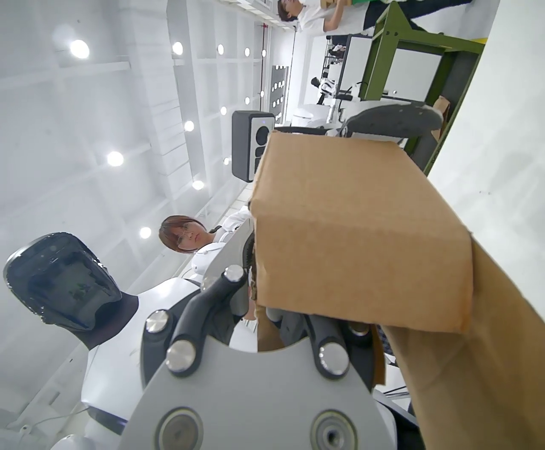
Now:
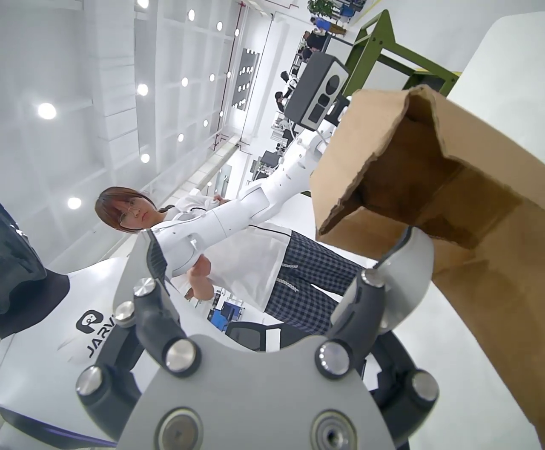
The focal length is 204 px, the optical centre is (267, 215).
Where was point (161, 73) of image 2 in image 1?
[203, 108]
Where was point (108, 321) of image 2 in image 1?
hidden
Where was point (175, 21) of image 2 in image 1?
[208, 58]
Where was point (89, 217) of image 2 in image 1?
[158, 243]
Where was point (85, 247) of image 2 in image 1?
[158, 269]
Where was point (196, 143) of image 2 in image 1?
hidden
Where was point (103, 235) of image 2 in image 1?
[170, 257]
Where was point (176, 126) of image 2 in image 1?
[221, 151]
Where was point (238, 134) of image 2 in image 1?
hidden
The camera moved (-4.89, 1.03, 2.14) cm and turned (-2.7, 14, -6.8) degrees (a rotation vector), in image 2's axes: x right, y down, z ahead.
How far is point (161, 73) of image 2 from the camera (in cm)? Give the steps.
Same point in image 1: (203, 108)
Lens distortion: too large to triangulate
Depth by eye: about 383.3 cm
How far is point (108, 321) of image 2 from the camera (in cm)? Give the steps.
Same point in image 1: hidden, so can't triangulate
Depth by eye: about 28.2 cm
